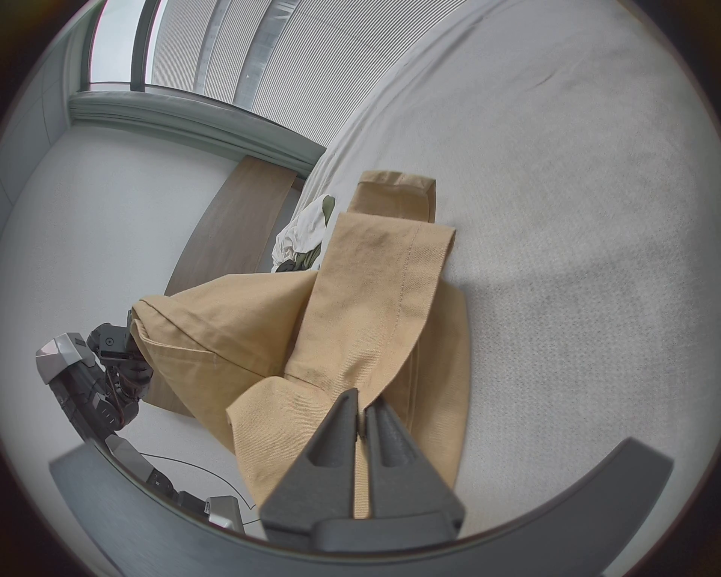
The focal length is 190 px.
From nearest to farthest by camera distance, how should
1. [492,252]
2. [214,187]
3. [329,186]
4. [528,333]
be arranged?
1. [528,333]
2. [492,252]
3. [329,186]
4. [214,187]

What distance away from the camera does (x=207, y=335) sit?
116 millimetres

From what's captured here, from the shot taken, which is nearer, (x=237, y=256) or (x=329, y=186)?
(x=329, y=186)

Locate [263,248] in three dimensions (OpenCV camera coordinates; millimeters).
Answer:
(-505, -216, 950)

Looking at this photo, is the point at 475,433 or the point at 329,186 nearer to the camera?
the point at 475,433

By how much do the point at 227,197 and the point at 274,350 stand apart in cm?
118.3

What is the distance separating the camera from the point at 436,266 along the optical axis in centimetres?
8.2

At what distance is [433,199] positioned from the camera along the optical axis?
11.7 cm

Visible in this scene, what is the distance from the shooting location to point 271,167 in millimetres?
1116

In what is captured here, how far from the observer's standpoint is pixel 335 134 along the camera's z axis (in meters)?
1.025

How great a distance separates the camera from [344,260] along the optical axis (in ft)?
0.418

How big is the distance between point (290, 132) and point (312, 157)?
218 mm

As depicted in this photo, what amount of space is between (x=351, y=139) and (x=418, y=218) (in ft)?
1.678

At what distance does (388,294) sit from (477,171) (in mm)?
113

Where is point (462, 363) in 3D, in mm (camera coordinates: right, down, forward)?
(53, 38, 90)

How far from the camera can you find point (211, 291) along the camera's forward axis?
16.1 cm

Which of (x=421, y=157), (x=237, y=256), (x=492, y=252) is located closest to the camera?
(x=492, y=252)

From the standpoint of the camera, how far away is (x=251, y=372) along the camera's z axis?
0.426 ft

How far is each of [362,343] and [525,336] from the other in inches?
3.10

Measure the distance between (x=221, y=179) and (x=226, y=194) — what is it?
0.219 m

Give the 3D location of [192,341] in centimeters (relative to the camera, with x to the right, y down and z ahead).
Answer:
(-12.0, 3.7, 11.0)

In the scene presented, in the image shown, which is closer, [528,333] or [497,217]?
[528,333]

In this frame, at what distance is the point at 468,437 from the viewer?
75 millimetres
